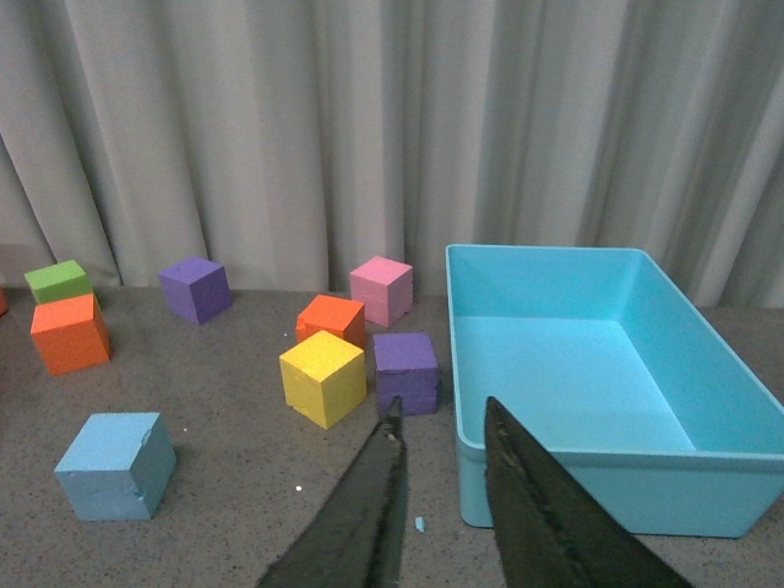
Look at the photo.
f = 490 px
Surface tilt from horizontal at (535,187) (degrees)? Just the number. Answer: 89
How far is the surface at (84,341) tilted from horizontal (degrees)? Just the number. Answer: 88
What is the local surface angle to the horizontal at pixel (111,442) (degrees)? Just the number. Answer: 2
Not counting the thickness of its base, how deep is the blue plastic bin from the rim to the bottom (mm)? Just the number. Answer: 96
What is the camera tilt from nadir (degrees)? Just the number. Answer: 60
